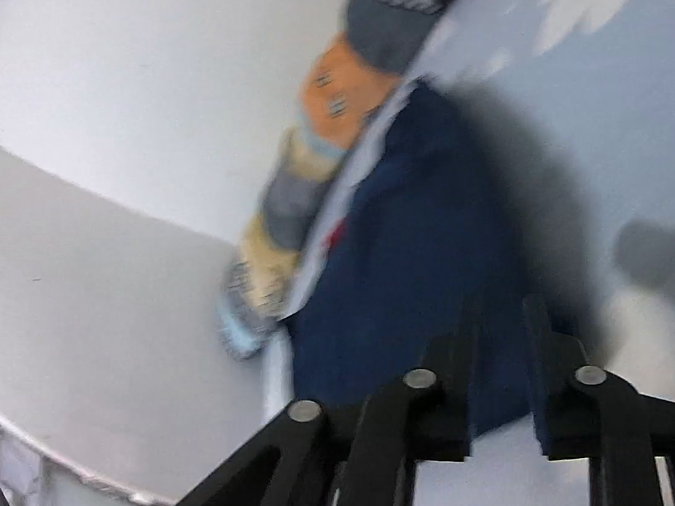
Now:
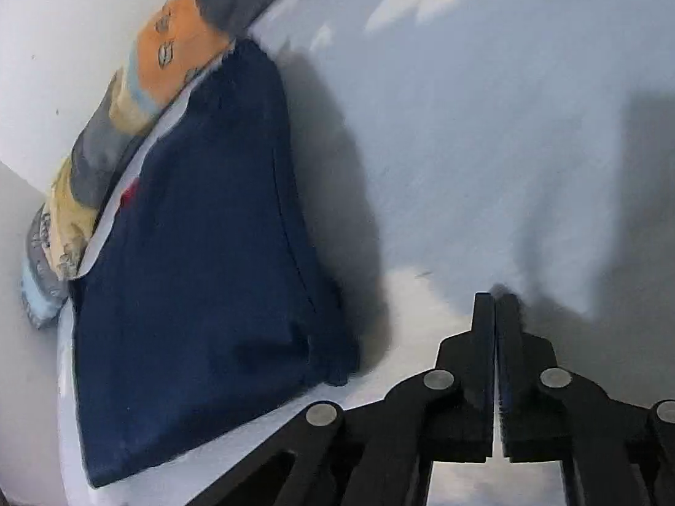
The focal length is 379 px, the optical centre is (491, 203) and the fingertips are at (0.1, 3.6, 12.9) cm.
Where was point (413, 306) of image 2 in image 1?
[646, 319]
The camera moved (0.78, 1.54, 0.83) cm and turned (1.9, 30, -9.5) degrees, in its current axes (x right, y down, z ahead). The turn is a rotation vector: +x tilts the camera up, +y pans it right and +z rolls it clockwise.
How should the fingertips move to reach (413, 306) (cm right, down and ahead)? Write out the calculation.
Match in image 1: (646, 319)
Lens distortion: too large to triangulate
Depth by eye ≈ 13.5 cm
Right of the camera ≈ -2.9 cm
Down from the camera ≈ 3.9 cm
From the fingertips = (right, down, depth) − fingertips = (-2.9, 3.9, 13.5) − (0.1, 3.6, 12.9) = (-3.0, 0.3, 0.6) cm
Between the fingers? maybe
